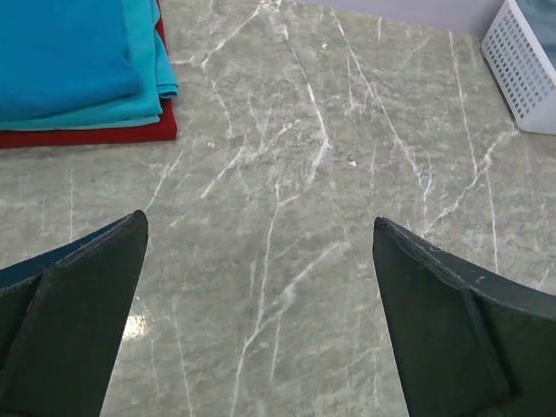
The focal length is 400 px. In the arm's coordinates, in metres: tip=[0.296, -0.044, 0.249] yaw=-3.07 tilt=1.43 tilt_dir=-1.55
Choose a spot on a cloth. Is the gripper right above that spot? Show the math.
Cloth: pixel (19, 69)
Spot straight below the gripper: (183, 331)
Offset right in the image ~ -0.167 m
Offset up in the image ~ 0.177 m
Image right, in the arm's axes = (cos(yaw), sin(yaw)) = (cos(-3.07), sin(-3.07)) = (-0.997, -0.072)
Image up, in the arm's axes = (-sin(yaw), cos(yaw)) = (0.072, -0.997)
Move = offset right * image right + offset up * image up = -0.167 * (-0.997, -0.072) + 0.177 * (0.072, -0.997) = (0.179, -0.164) m
Goal = tip + move = (0.296, -0.044) + (0.179, -0.164) = (0.475, -0.208) m
Length of the move = sqrt(0.179**2 + (-0.164)**2) = 0.243 m
Lined up (within 0.02 m)? 0.243 >= 0.02, so no
